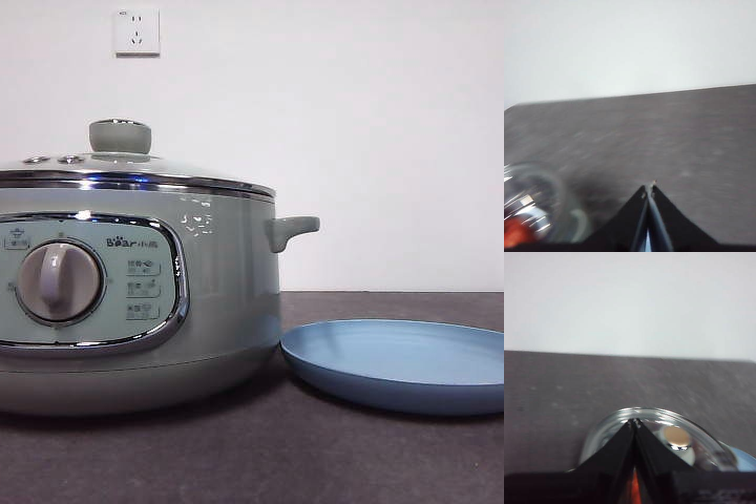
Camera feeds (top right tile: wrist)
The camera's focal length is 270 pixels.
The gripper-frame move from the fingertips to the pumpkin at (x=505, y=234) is 22.1 centimetres to the left, 21.2 centimetres down and 21.9 centimetres forward.
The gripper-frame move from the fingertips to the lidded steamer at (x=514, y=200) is 24.6 centimetres to the left, 21.0 centimetres down and 30.7 centimetres forward.
